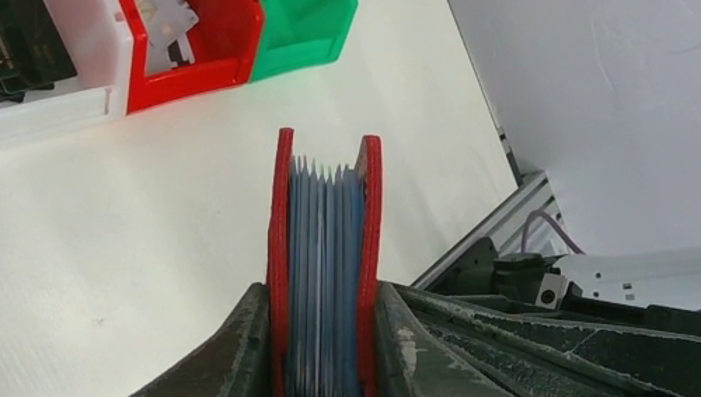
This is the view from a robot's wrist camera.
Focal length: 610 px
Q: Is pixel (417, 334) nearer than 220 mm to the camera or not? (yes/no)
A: Yes
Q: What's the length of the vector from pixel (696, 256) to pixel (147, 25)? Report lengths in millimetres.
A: 498 mm
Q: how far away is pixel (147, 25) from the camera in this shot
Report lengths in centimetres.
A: 48.4 cm
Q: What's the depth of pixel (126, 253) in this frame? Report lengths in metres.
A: 0.452 m
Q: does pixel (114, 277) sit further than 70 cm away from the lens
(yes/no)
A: No
